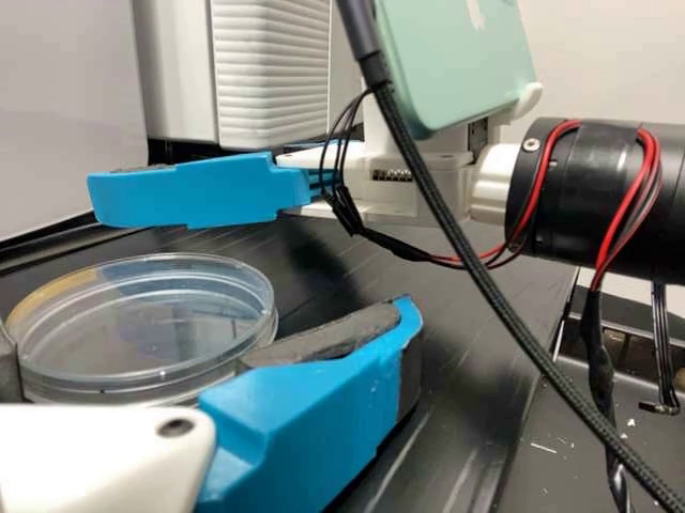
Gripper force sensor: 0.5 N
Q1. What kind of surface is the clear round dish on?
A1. A dark, scuffed surface

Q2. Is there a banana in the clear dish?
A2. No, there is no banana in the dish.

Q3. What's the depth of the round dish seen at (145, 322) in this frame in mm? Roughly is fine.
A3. From where the picture was taken, the round dish seen at (145, 322) is about 206 millimeters away.

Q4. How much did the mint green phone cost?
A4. Can't tell from the photo

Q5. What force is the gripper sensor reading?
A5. The gripper force sensor reads 0.5 N.

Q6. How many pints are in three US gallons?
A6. 24 pints

